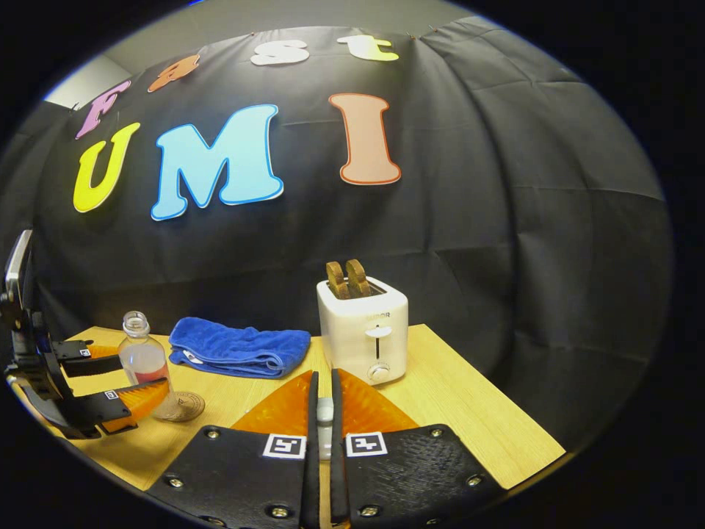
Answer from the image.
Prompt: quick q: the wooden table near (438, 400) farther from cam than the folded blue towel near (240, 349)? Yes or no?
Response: no

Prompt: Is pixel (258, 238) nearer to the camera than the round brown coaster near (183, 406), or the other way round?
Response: the round brown coaster near (183, 406)

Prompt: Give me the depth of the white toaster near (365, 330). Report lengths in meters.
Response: 0.310m

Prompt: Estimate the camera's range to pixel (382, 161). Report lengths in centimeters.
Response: 52.9cm

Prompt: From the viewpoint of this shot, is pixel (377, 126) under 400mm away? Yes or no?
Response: no

